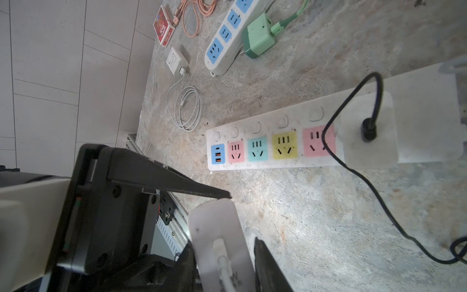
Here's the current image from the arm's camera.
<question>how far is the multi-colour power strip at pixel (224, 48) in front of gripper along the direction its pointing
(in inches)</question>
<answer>11.8 in</answer>
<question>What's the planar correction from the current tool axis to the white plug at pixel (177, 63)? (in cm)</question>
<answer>left 12.9 cm; up 9.6 cm</answer>
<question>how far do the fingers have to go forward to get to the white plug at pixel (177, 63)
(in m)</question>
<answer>0.410 m</answer>
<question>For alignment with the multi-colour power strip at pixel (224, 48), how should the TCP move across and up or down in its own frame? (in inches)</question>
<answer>left 0.3 in; up 4.7 in</answer>
